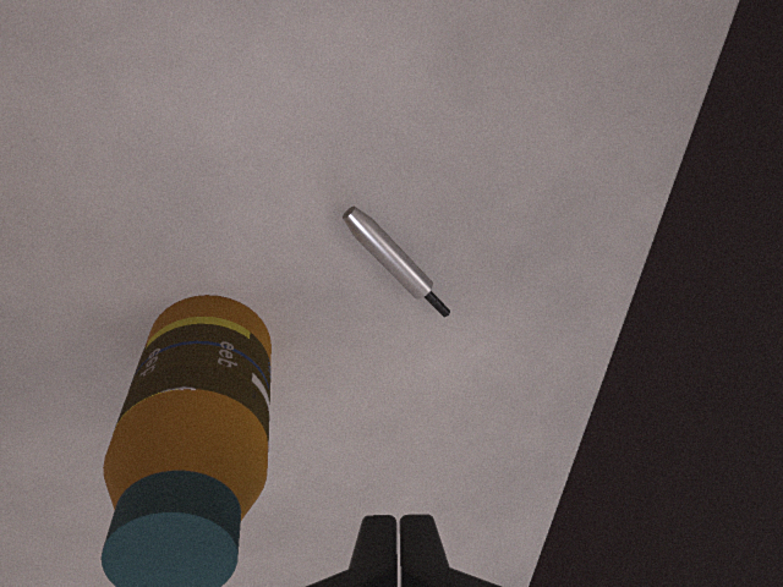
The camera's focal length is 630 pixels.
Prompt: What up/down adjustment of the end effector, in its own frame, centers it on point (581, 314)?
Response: up: 3.9 cm

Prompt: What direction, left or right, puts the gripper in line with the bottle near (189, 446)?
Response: left

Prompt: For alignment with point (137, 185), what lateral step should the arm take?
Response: left: 8.0 cm

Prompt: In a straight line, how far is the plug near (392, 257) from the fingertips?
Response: 9.5 cm

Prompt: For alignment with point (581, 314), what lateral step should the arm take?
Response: right: 7.1 cm

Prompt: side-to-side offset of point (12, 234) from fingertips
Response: left: 11.9 cm

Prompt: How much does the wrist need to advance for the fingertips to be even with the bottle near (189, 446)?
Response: 1.1 cm

